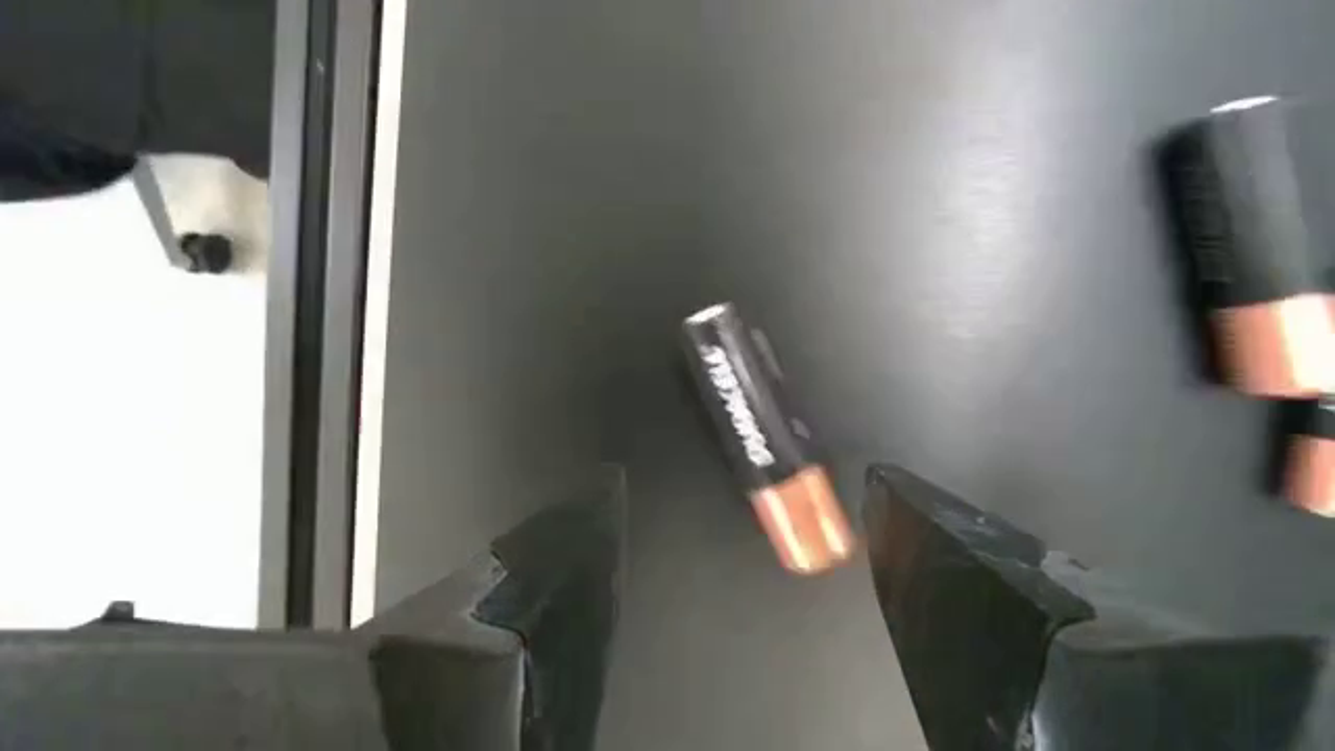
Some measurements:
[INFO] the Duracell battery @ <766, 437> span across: 1.6 cm
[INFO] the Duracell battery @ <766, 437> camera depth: 13.9 cm
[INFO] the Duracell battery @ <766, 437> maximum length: 5.8 cm
